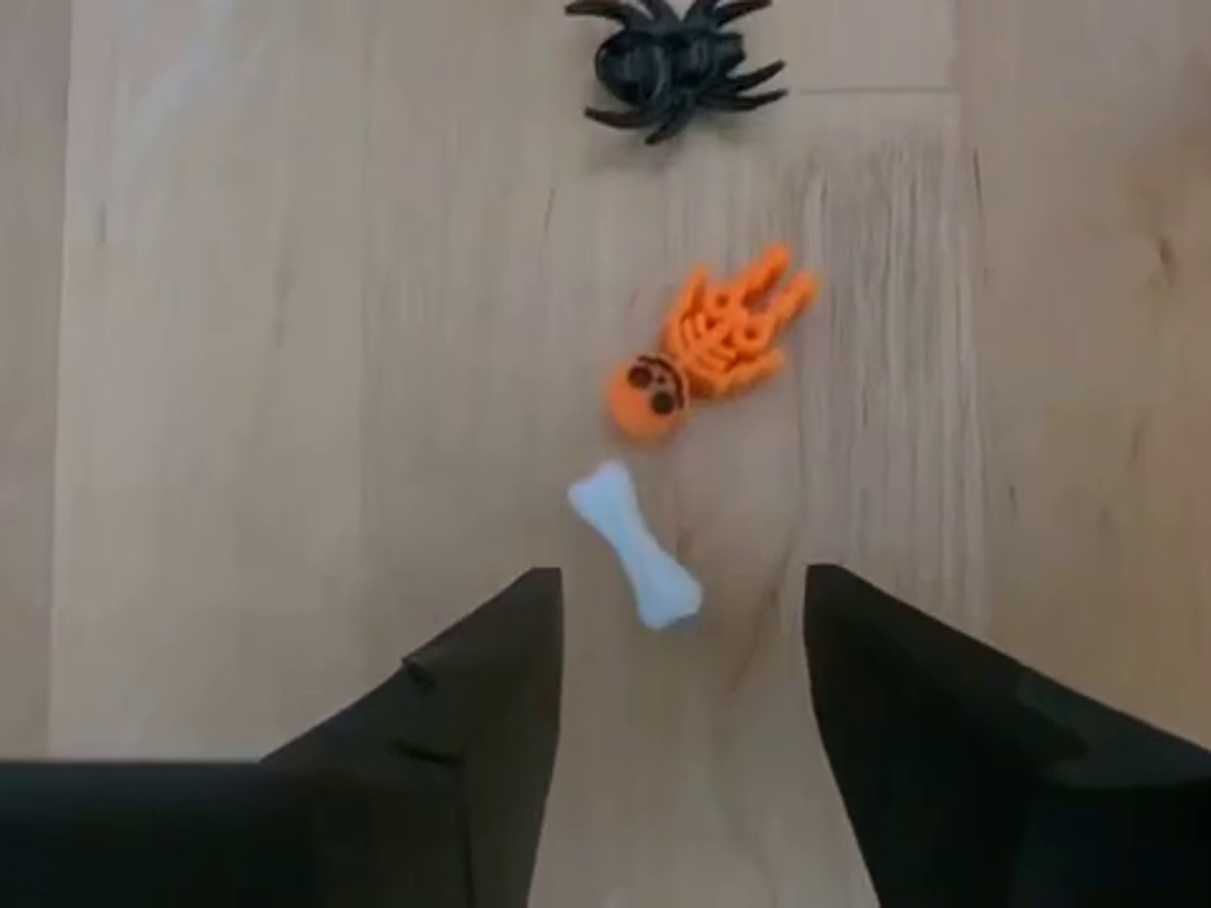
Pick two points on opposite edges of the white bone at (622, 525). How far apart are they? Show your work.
True span: about 2.6 cm
Opposite edges: (591, 474), (680, 618)
Span in pixels = sqrt((680 - 591)^2 + (618 - 474)^2) = 169 px
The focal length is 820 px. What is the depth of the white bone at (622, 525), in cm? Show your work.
Distance = focal length * true span / span in pixels = 820 * 2.6 / 169 = 12.6 cm
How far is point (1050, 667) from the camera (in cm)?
12.9
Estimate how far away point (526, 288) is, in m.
0.131
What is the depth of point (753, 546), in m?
0.130
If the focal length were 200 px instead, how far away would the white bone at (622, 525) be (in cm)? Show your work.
Distance = focal length * true span / span in pixels = 200 * 2.6 / 169 = 3.1 cm
